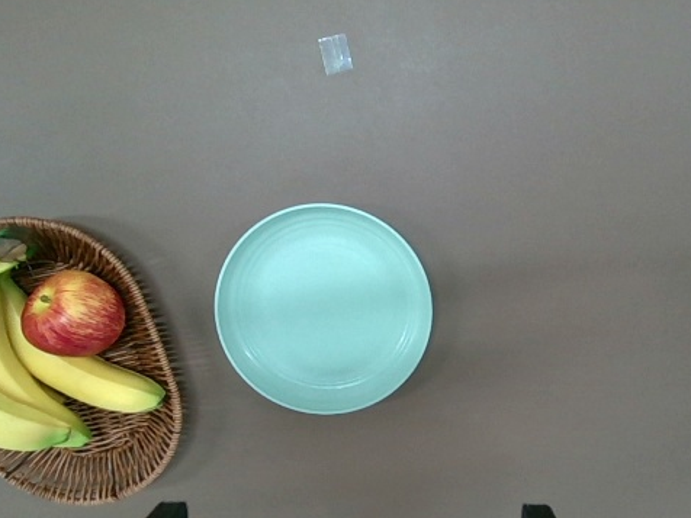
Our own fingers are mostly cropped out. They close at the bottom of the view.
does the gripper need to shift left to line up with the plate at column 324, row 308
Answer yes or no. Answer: yes
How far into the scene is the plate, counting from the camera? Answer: 53.2 cm
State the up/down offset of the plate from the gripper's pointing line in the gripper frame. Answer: 2.5 cm up
